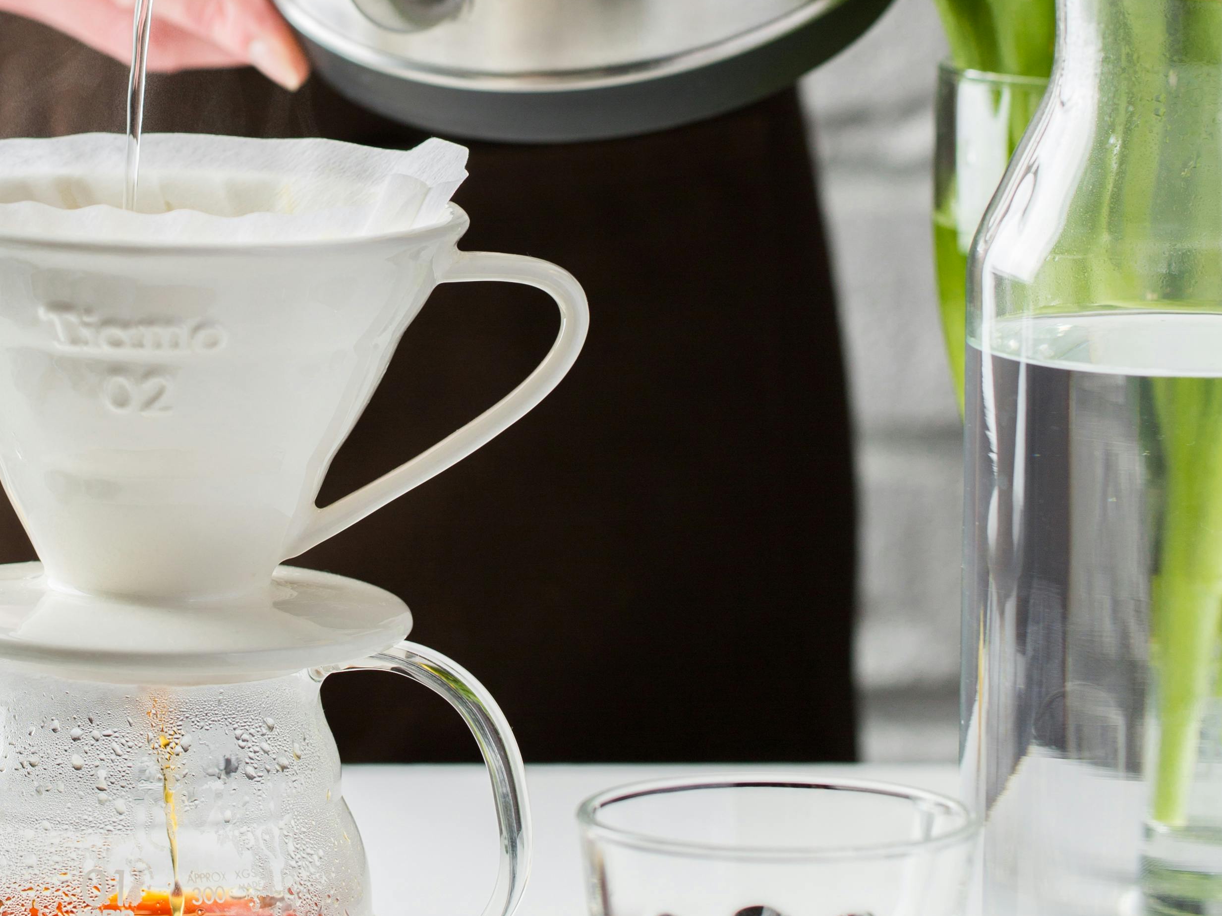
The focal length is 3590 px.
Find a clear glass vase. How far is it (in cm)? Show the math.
Position in the image: (971, 178)
Opposite edges: (959, 402), (989, 72)
Apparent size = sqrt((989 - 959)^2 + (402 - 72)^2) = 331 px
Physical size: about 8.0 cm
Distance from the camera = focal length * physical size / apparent size = 3590 * 8.0 / 331 = 86.8 cm
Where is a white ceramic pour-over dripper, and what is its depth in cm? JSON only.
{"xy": [187, 431], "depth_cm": 66.9}
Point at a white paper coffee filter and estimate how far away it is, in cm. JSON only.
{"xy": [180, 189], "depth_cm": 73.2}
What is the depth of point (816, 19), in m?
0.910
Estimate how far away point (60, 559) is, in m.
0.692
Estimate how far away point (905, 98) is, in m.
1.188
